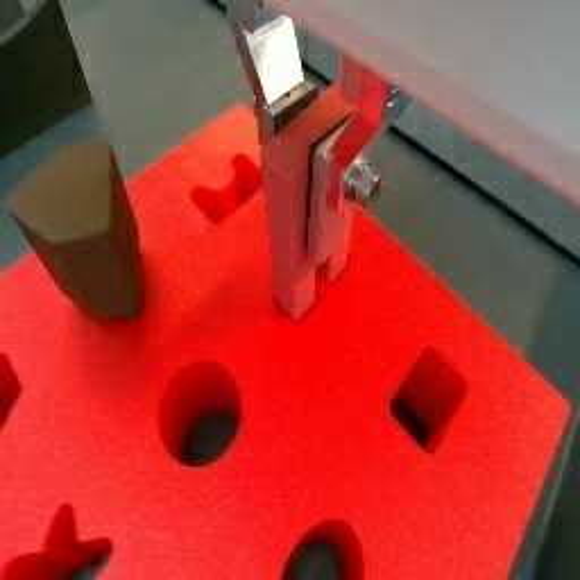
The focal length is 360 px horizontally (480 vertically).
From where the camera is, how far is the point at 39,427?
0.145 metres

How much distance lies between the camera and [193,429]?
0.190 metres

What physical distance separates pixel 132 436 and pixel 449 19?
14.8cm

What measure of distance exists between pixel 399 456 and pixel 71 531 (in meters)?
0.134

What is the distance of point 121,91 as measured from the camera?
0.325 meters

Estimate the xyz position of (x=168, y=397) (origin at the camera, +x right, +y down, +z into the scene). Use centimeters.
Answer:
(-5.1, 3.5, 15.9)

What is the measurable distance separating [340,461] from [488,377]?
7.8 centimetres

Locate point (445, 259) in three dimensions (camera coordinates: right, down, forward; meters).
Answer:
(0.119, -0.018, 0.259)

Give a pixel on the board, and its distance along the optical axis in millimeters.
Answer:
(431, 510), 139 millimeters

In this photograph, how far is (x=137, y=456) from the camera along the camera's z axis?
142 millimetres

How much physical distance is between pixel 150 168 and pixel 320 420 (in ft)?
0.490

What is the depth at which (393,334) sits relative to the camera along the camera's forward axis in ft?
0.567

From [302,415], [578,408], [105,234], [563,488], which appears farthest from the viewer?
[578,408]

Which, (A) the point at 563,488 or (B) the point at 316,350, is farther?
(A) the point at 563,488

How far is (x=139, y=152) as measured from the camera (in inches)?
11.47

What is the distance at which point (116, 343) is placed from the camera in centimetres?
16.3

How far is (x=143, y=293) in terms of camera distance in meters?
0.175

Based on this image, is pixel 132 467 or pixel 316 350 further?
pixel 316 350
